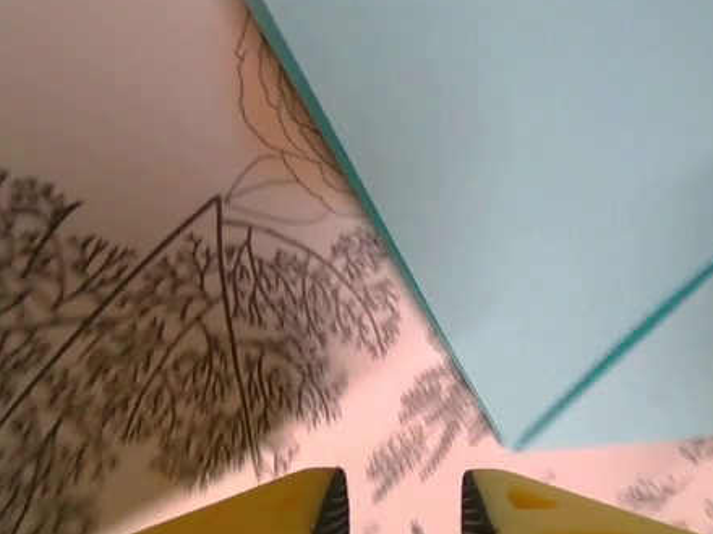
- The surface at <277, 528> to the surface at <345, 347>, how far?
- Looks like 3.8 cm.
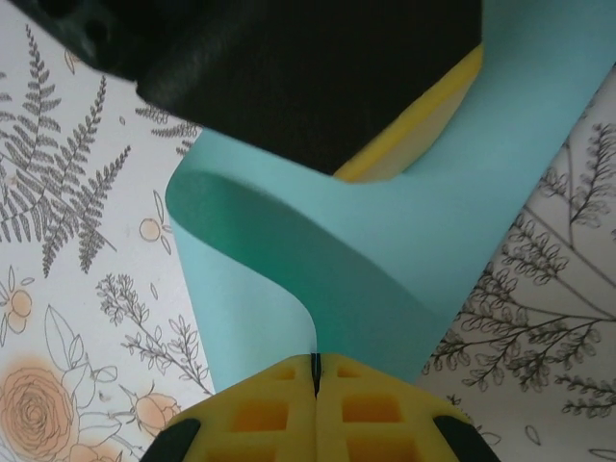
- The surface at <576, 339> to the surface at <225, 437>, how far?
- Looks like 9.2 cm.
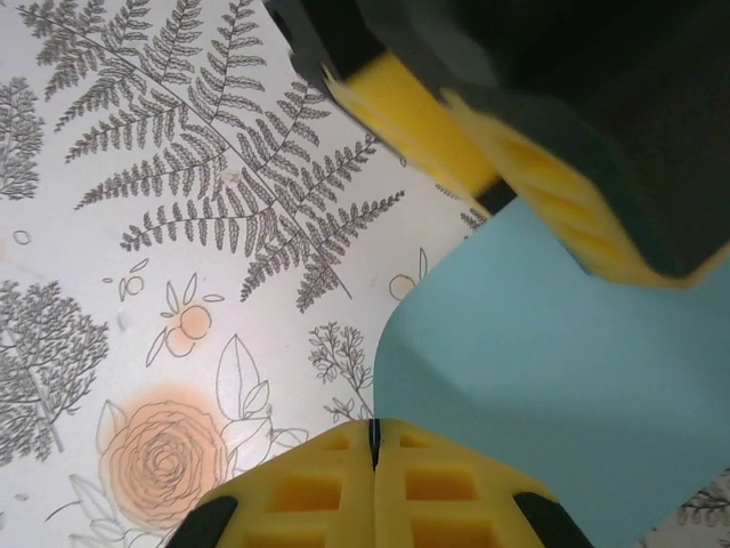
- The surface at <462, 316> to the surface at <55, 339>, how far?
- Looks like 13.1 cm.
